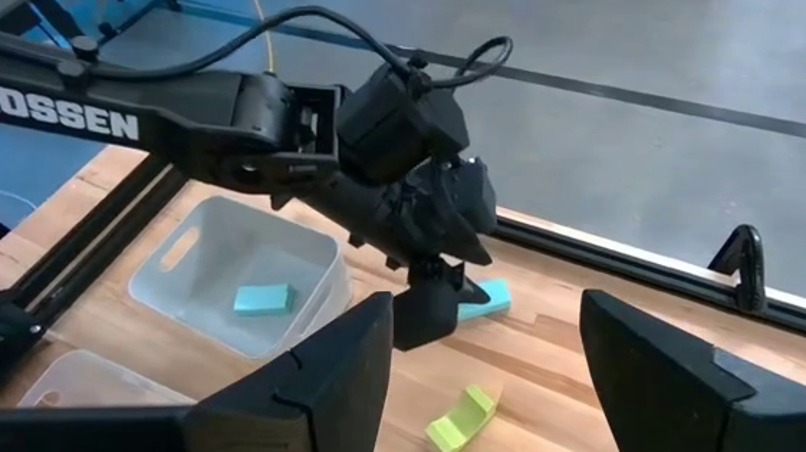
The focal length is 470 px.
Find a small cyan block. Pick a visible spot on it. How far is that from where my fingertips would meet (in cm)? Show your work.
Where the fingertips would meet: pixel (494, 307), depth: about 10.9 cm
Small cyan block: pixel (262, 300), depth: about 51.7 cm
Ahead = object depth - fingertip depth = 51.7 - 10.9 = 40.8 cm
Right of the fingertips: about -21.9 cm
Down from the fingertips: about 6.2 cm
Distance = sqrt(ahead^2 + right^2 + down^2) = sqrt(40.8^2 + (-21.9)^2 + 6.2^2) = 46.7 cm
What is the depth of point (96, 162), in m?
0.708
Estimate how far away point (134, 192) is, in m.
0.647
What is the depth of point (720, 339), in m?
0.453
